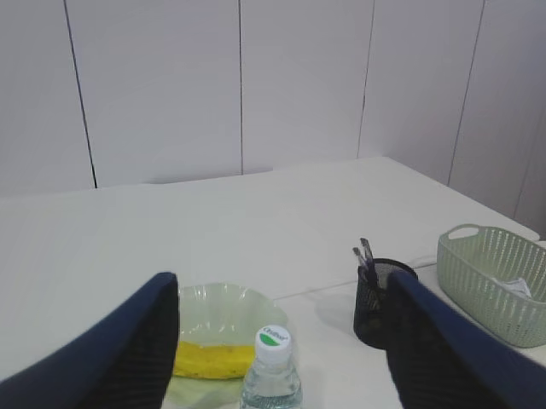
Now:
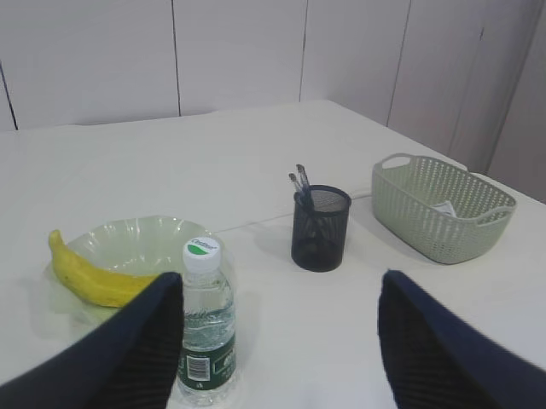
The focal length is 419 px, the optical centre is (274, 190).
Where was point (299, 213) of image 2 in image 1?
[363, 287]
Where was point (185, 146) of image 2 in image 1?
[247, 206]
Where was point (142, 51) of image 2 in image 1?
[211, 116]
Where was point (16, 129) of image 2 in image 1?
[96, 188]
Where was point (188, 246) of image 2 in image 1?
[261, 335]
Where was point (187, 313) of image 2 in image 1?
[256, 401]
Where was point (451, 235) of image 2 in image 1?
[527, 318]
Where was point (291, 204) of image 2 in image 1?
[351, 272]
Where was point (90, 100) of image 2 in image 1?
[161, 160]
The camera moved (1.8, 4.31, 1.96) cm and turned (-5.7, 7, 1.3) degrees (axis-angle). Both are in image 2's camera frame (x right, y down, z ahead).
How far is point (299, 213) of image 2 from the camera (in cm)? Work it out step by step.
In image 1: (363, 287)
Lens distortion: small
Corrected for the turn = (363, 287) rotated by (5.7, -7, -1.3) degrees = (311, 241)
Shift in y = 241 - 213 = 28 px
Pixels from centre = 241 - 190 = 51 px
Depth = (focal length * move down - pixels from centre * move ahead) / shift = (419 * 4.31 - 51 * 1.96) / 28 = (1805.89 - 99.96) / 28 = 1705.93 / 28 = 60.9 cm
